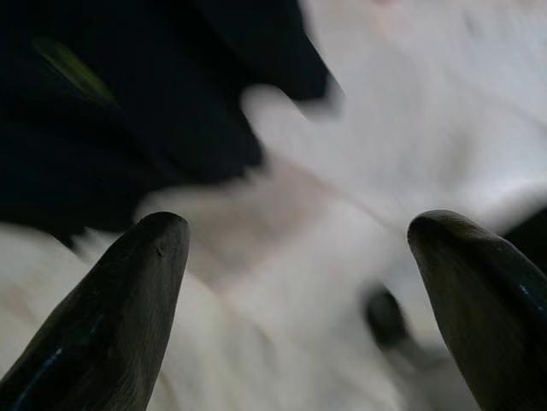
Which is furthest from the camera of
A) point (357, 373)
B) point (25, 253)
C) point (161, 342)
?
point (25, 253)

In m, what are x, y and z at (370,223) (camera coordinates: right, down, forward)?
(0.182, 0.033, 0.678)

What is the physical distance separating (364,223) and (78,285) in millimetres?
648

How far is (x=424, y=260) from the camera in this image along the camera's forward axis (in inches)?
3.72

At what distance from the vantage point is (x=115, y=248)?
0.249 feet

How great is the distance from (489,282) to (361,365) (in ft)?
2.110

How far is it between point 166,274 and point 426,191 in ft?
2.198

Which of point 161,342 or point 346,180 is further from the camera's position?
point 346,180

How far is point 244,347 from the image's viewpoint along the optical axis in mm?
682

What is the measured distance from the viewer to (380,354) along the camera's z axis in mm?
632

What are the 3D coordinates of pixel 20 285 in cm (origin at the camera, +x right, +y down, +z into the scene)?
(-64.5, 19.9, 87.1)

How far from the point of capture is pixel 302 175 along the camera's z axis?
0.717 metres

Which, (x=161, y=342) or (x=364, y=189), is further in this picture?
(x=364, y=189)

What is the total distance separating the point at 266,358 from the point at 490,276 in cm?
66.8

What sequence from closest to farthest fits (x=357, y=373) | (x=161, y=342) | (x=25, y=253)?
(x=161, y=342), (x=357, y=373), (x=25, y=253)

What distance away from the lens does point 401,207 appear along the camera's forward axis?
674 mm

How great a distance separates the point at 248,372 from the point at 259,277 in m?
0.182

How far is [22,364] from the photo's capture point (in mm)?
54

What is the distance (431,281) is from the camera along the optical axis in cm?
9.1

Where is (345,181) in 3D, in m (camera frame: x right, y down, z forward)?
(0.138, -0.050, 0.700)

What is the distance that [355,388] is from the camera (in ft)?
2.072

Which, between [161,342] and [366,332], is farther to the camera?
[366,332]
